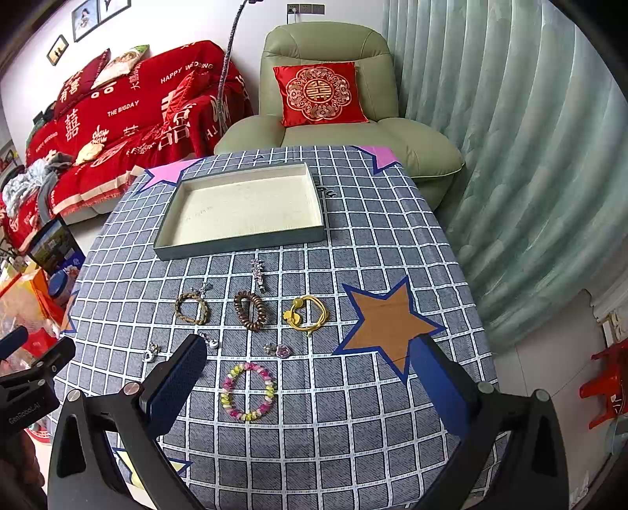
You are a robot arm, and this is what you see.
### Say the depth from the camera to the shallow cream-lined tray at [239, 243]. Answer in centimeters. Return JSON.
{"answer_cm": 36.8}

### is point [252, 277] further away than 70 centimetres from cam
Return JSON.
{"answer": false}

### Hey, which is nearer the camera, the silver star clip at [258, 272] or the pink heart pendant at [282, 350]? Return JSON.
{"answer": "pink heart pendant"}

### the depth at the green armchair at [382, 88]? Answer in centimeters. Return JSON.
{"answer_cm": 99.0}

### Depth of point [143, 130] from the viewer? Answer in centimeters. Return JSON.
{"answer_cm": 111.1}

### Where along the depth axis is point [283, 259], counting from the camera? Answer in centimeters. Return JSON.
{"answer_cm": 37.1}

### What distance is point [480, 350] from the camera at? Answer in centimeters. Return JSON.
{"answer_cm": 26.7}

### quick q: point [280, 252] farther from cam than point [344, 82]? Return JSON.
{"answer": false}

